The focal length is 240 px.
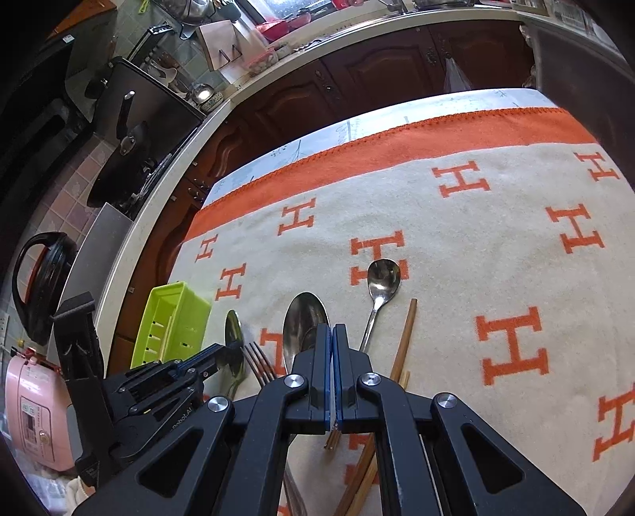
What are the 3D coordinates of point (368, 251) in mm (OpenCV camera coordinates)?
(32, -17, 197)

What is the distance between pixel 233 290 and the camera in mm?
259

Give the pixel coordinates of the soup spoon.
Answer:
[303,326]

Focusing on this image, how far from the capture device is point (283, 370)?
183mm

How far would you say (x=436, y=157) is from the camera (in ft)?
0.684

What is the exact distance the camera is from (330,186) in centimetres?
26.2

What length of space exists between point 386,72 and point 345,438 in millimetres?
889

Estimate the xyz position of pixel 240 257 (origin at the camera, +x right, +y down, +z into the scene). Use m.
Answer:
(-0.107, -0.019, 0.282)

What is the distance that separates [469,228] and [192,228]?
45.4cm

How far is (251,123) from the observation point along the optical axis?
76.3 cm

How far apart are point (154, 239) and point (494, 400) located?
23.06 inches

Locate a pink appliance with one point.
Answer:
[32,412]

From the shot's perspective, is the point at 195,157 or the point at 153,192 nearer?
the point at 153,192

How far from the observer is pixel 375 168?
241 mm

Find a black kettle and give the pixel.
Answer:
[43,278]

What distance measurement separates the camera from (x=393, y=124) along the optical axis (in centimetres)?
27.4

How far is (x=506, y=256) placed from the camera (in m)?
0.138

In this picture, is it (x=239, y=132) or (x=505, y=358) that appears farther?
(x=239, y=132)

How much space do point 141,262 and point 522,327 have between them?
1.877 ft

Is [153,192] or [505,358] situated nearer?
[505,358]
